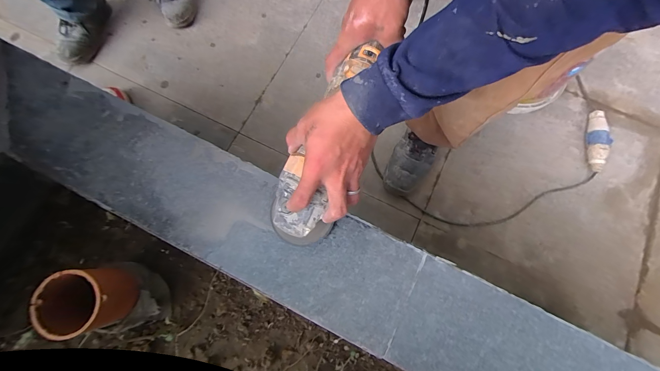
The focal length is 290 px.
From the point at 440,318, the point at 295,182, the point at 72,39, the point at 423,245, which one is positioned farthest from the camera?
the point at 72,39

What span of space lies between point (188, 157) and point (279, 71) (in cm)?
59.6

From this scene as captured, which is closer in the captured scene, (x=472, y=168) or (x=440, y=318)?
(x=440, y=318)

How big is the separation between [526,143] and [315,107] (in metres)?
0.851

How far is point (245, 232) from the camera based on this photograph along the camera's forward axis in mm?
410

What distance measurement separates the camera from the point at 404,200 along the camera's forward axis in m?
0.826

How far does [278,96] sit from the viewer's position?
91.4 centimetres

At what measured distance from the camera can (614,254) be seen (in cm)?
80.0

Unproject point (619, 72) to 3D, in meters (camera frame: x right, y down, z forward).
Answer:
(0.930, -0.361, 0.927)

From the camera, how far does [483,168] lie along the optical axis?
85.9cm

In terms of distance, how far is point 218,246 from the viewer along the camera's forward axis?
0.404m

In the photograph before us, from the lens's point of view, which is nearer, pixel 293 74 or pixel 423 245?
pixel 423 245

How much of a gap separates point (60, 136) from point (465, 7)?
56.4 centimetres

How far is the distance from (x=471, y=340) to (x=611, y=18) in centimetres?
36.5

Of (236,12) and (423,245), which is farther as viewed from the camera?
(236,12)

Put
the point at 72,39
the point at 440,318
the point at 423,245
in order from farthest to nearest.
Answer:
the point at 72,39 > the point at 423,245 > the point at 440,318

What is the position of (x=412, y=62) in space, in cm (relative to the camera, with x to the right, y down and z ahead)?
(7.2, -10.8, 25.4)

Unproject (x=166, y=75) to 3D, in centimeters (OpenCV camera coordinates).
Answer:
(-52.6, -35.4, 93.2)

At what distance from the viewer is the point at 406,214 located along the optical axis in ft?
2.677

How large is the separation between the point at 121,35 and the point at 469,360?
1.288 meters

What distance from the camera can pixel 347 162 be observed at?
301 mm

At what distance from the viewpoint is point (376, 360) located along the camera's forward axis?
45.7 cm

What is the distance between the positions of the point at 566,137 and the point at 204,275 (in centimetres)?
105.6
